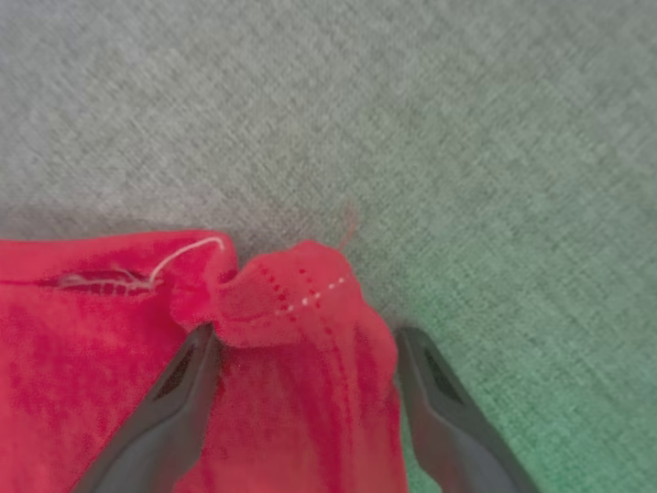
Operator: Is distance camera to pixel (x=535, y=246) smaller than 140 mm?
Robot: yes
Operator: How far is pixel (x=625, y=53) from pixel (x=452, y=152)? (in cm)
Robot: 3.7 cm
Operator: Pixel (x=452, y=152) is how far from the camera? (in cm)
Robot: 9.3 cm
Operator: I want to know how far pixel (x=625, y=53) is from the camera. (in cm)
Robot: 8.9 cm
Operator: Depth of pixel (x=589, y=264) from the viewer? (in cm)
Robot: 9.1 cm
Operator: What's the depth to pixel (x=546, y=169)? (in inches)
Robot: 3.6 in
